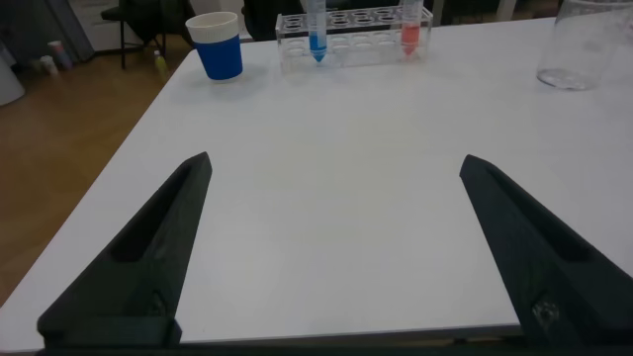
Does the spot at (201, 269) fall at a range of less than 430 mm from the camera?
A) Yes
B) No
A) Yes
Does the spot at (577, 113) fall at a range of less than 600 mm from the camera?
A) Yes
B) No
A) Yes
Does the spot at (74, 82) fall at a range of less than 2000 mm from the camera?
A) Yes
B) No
B) No
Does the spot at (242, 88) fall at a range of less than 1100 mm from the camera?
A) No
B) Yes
B) Yes
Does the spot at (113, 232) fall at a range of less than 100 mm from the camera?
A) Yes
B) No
B) No
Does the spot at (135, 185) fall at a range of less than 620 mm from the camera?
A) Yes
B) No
A) Yes
